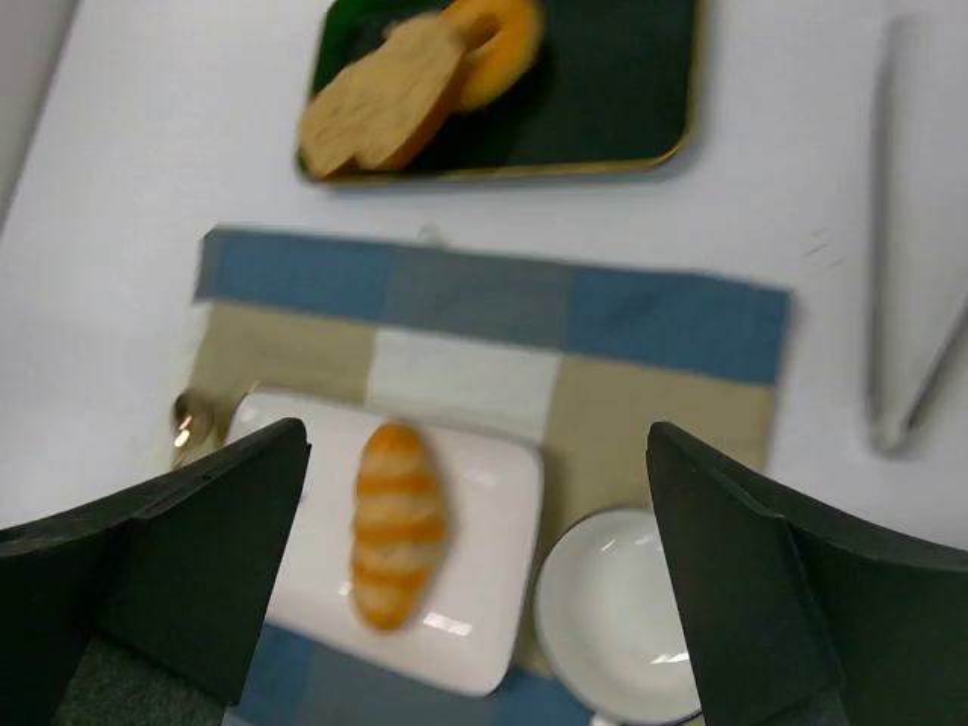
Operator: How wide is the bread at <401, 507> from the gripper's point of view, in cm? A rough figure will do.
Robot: 6cm
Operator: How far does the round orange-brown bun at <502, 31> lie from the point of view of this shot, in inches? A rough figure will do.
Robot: 17in
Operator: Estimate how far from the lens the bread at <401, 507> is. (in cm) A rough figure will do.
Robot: 38cm
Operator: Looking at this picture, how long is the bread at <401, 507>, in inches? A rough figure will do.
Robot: 5in
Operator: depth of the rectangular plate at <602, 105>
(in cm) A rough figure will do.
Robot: 42cm
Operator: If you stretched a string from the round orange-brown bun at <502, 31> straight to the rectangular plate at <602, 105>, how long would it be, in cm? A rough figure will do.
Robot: 9cm
